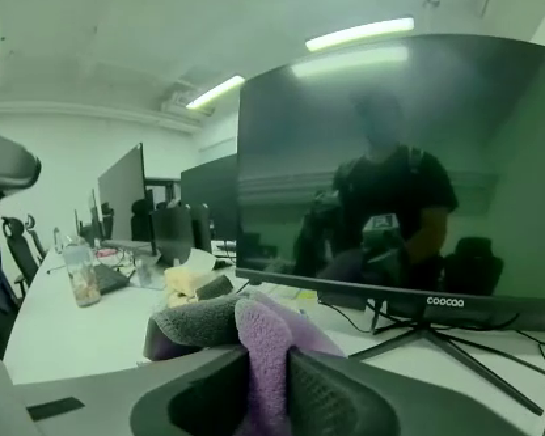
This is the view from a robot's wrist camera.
[INFO] viewer distance to point (156, 83): 3.275 metres
[INFO] the purple cloth at (258, 401) z distance from camera: 0.080 metres
[INFO] point (404, 132) depth: 0.217 metres
[INFO] lens-to-point (436, 326) distance: 0.266 metres
[INFO] 3D dist the purple cloth at (258, 401) to point (140, 101): 4.992 metres
